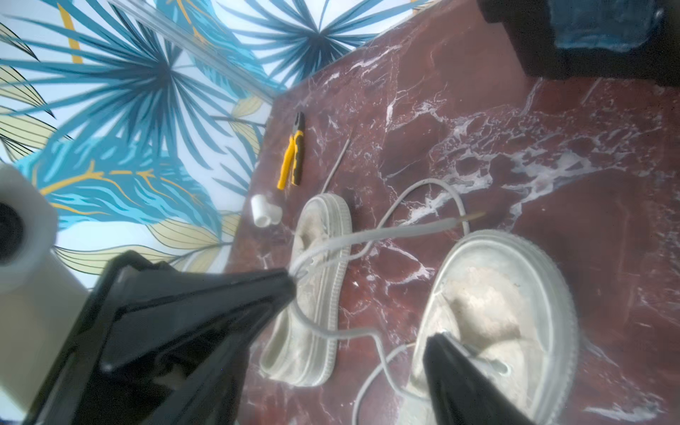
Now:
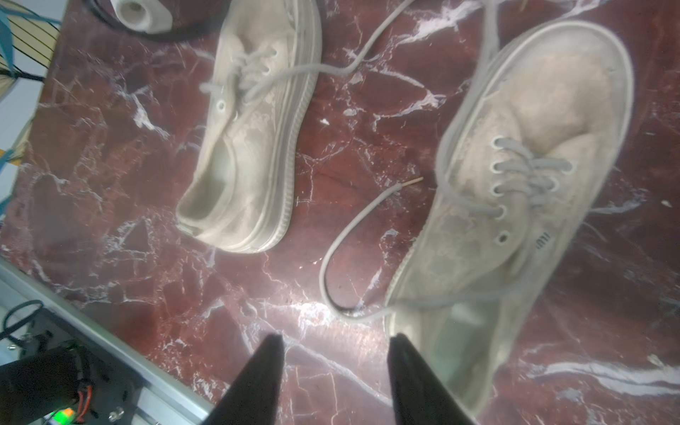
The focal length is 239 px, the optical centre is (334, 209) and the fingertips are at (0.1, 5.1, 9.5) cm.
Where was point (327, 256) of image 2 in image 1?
[357, 401]
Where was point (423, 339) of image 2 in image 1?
out of view
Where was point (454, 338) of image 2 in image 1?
out of view
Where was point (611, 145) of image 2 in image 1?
[543, 352]
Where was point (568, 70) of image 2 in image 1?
[490, 279]
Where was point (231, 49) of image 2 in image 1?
[297, 246]
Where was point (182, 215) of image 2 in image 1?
[262, 364]
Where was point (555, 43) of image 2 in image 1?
[472, 258]
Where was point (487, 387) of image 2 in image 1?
out of view
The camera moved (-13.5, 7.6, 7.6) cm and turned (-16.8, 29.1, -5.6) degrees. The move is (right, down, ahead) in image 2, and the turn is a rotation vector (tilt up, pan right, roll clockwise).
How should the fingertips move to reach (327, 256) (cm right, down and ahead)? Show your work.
Match in image 1: (357, 401)
Lens distortion: small
Without the rotation = (357, 401) rotated by (16.8, -29.1, 5.6) degrees = (221, 312)
Disparity in x = 221 - 327 = -106 px
Pixels from centre = 221 - 334 = -113 px
Depth = (focal length · move right - pixels from centre · move ahead) / disparity = (239 · (-13.5) - (-113) · 7.6) / (-106) = (-3226.5 - (-858.8)) / (-106) = -2367.7 / (-106) = 22.3 cm
Right of the camera ≈ -0.6 cm
Down from the camera ≈ 4.1 cm
Offset = (right, down, depth) - fingertips = (-0.6, 4.1, 22.3) - (0.1, 5.1, 9.5) = (-0.7, -1.0, 12.8) cm
Would the fingertips close on that exact spot? no
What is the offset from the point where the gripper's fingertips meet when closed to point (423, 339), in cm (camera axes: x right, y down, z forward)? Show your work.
Match in image 1: out of view, so can't triangulate
Estimated depth ≈ 13.6 cm
Right of the camera ≈ 5.1 cm
Down from the camera ≈ 6.9 cm
Offset = (right, down, depth) - fingertips = (5.1, 6.9, 13.6) - (0.1, 5.1, 9.5) = (5.0, 1.8, 4.1) cm
Would the fingertips close on that exact spot? no
